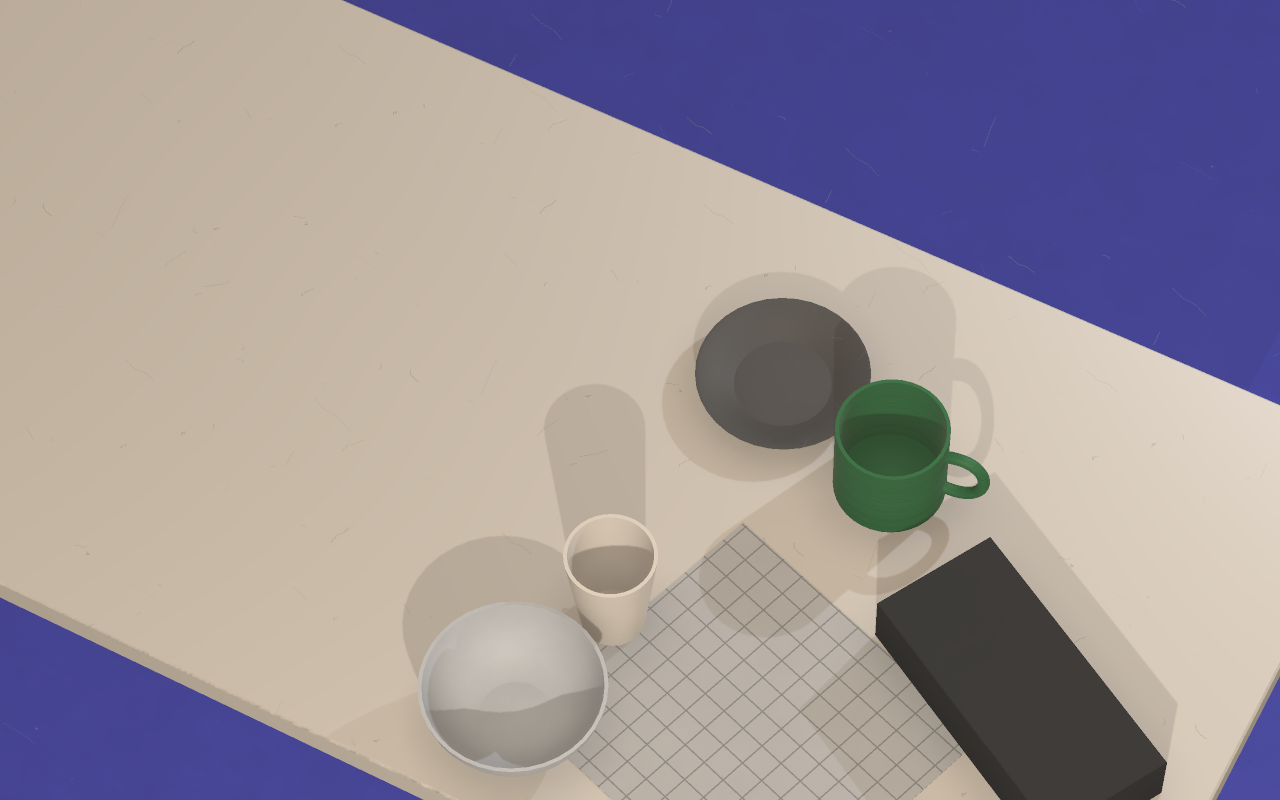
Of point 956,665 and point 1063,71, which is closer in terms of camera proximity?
point 956,665

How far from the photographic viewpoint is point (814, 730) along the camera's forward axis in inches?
145.51

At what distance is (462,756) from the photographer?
362.7 cm

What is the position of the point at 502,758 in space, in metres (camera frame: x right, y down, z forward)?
(-0.107, 0.279, 3.681)

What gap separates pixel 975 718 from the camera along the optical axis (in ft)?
11.938

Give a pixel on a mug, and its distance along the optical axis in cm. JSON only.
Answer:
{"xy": [896, 457], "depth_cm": 381.5}

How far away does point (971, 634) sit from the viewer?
3676 millimetres

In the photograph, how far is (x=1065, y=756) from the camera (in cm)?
362.1

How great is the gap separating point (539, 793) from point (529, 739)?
4.5 centimetres

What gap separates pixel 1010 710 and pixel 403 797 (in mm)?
1077

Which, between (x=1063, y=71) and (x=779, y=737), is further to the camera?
(x=1063, y=71)

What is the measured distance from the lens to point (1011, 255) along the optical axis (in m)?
4.878

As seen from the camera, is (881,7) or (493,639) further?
(881,7)

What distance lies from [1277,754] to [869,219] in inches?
28.59

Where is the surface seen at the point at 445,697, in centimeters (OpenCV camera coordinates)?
(-15.2, 23.2, 369.3)

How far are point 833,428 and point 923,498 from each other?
0.107m

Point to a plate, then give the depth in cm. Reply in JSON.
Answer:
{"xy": [780, 372], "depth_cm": 385.6}

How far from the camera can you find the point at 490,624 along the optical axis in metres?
3.705

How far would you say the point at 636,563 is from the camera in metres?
3.715
